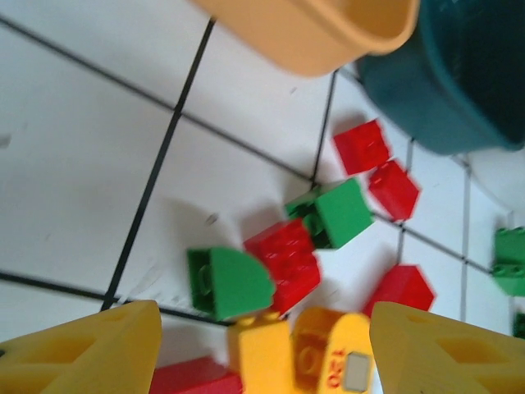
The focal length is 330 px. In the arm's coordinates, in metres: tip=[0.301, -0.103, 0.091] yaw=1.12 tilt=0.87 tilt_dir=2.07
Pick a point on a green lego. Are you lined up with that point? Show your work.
Green lego: at (232, 285)
Going straight down, the gripper lands at: (171, 296)
Error right in the image ≈ 0.017 m
Error up in the image ≈ 0.006 m
Image right, in the arm's axes = (cos(yaw), sin(yaw)) = (cos(1.12), sin(1.12)) = (0.436, 0.900)
Image up, in the arm's axes = (-sin(yaw), cos(yaw)) = (-0.900, 0.436)
Move = error right × image right + error up × image up = 0.017 × (0.436, 0.900) + 0.006 × (-0.900, 0.436) = (0.002, 0.018) m
Goal = tip + move = (0.301, -0.103) + (0.002, 0.018) = (0.303, -0.085) m
Distance to move = √(0.002² + 0.018²) = 0.018 m
Lined up (within 0.02 m)? 0.018 < 0.02, so yes
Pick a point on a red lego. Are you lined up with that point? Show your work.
Red lego: at (362, 147)
Going straight down, the gripper lands at: (171, 296)
Error right in the image ≈ 0.122 m
Error up in the image ≈ 0.097 m
Image right, in the arm's axes = (cos(yaw), sin(yaw)) = (cos(1.12), sin(1.12)) = (0.436, 0.900)
Image up, in the arm's axes = (-sin(yaw), cos(yaw)) = (-0.900, 0.436)
Move = error right × image right + error up × image up = 0.122 × (0.436, 0.900) + 0.097 × (-0.900, 0.436) = (-0.034, 0.152) m
Goal = tip + move = (0.301, -0.103) + (-0.034, 0.152) = (0.267, 0.049) m
Distance to move = √((-0.034)² + 0.152²) = 0.156 m
Lined up (within 0.02 m)? 0.156 ≥ 0.02, so no
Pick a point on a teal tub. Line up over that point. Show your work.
Teal tub: at (451, 86)
Going straight down, the gripper lands at: (171, 296)
Error right in the image ≈ 0.153 m
Error up in the image ≈ 0.130 m
Image right, in the arm's axes = (cos(yaw), sin(yaw)) = (cos(1.12), sin(1.12)) = (0.436, 0.900)
Image up, in the arm's axes = (-sin(yaw), cos(yaw)) = (-0.900, 0.436)
Move = error right × image right + error up × image up = 0.153 × (0.436, 0.900) + 0.130 × (-0.900, 0.436) = (-0.050, 0.194) m
Goal = tip + move = (0.301, -0.103) + (-0.050, 0.194) = (0.251, 0.091) m
Distance to move = √((-0.050)² + 0.194²) = 0.200 m
Lined up to begin with (within 0.02 m)? 0.200 ≥ 0.02, so no
